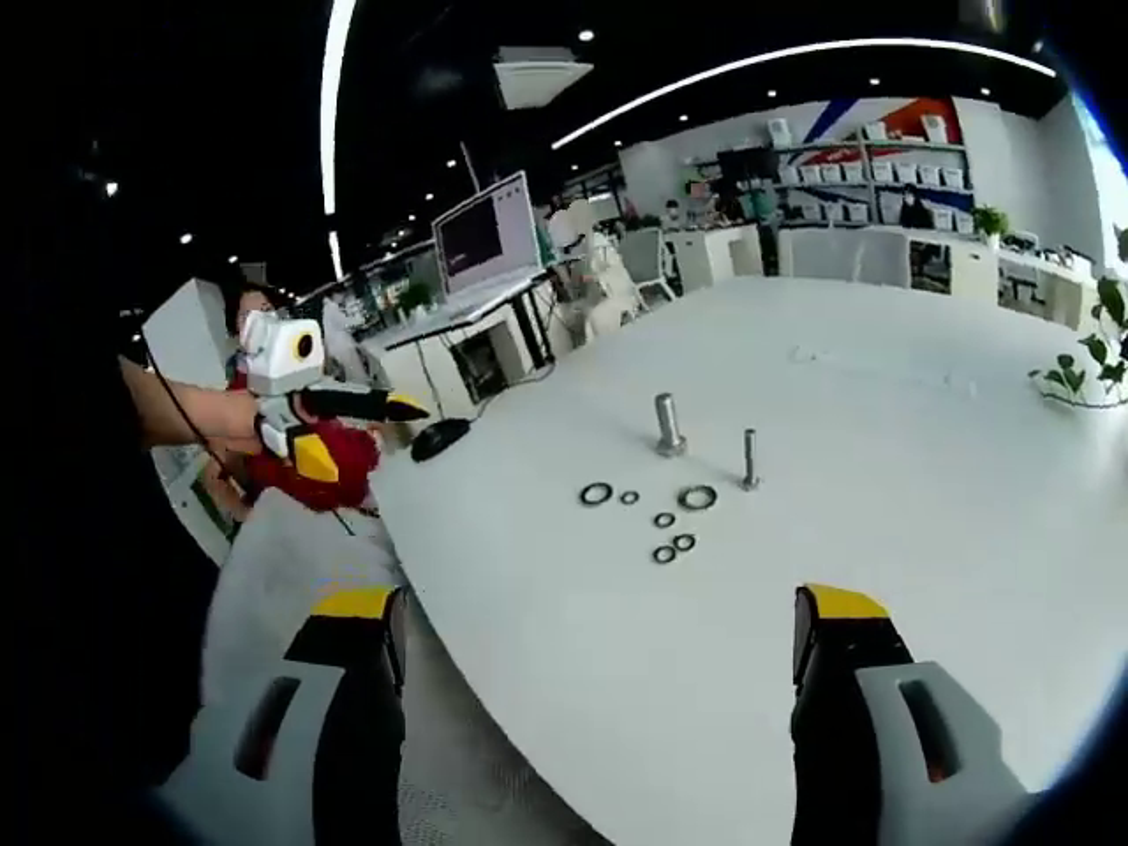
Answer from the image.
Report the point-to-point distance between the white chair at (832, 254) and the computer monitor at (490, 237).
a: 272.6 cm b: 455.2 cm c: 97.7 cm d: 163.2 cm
c
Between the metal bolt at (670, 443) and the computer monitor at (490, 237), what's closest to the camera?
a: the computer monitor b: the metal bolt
b
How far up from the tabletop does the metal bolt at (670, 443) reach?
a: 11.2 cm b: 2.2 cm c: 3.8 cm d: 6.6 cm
d
